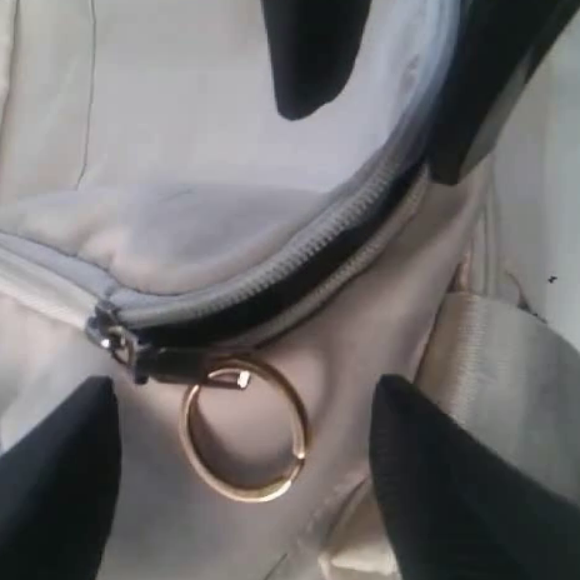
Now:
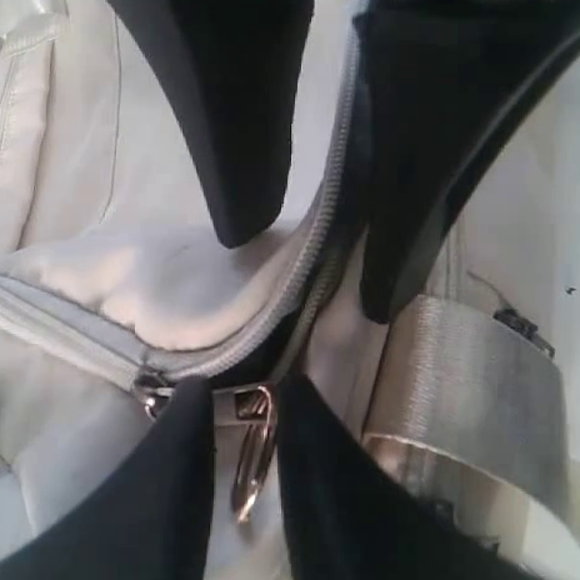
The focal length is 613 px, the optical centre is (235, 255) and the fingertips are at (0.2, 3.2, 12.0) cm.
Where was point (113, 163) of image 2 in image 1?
[86, 130]
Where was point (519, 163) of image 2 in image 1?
[518, 142]
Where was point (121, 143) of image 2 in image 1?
[96, 108]
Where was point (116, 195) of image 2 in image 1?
[92, 166]
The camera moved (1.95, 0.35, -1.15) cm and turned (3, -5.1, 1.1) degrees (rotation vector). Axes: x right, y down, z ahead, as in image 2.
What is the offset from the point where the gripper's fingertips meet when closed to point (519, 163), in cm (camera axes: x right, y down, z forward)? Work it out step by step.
Same point in image 1: (518, 142)
Lens distortion: small
Without the rotation = (518, 142) rotated by (-3, 5.1, -1.1) degrees = (582, 164)
Shift in x = 582 - 519 = 63 px
Pixels from centre = 582 - 235 = 347 px
Depth = (focal length * move right - pixels from centre * move ahead) / shift = (613 * 1.95 - 347 * (-1.15)) / 63 = (1195.35 - (-399.05)) / 63 = 1594.4 / 63 = 25.3 cm
Right of the camera ≈ 11.6 cm
Down from the camera ≈ -3.8 cm
Offset = (right, down, depth) - fingertips = (11.6, -3.8, 25.3) - (0.2, 3.2, 12.0) = (11.4, -7.0, 13.3) cm
Between the fingers? no
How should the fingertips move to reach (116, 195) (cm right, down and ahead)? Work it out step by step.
Same point in image 1: (92, 166)
Lens distortion: small
Without the rotation = (92, 166) rotated by (-3, 5.1, -1.1) degrees = (148, 202)
Shift in x = 148 - 116 = 32 px
Pixels from centre = 148 - 235 = -87 px
Depth = (focal length * move right - pixels from centre * move ahead) / shift = (613 * 1.95 - (-87) * (-1.15)) / 32 = (1195.35 - 100.05) / 32 = 1095.3 / 32 = 34.2 cm
Right of the camera = (x - centre x) * depth / focal length = (116 - 235) * 34.2 / 613 = -6.6 cm
Down from the camera = (y - centre y) * depth / focal length = (195 - 255) * 34.2 / 613 = -3.3 cm
Offset = (right, down, depth) - fingertips = (-6.6, -3.3, 34.2) - (0.2, 3.2, 12.0) = (-6.8, -6.5, 22.2) cm
Between the fingers? no
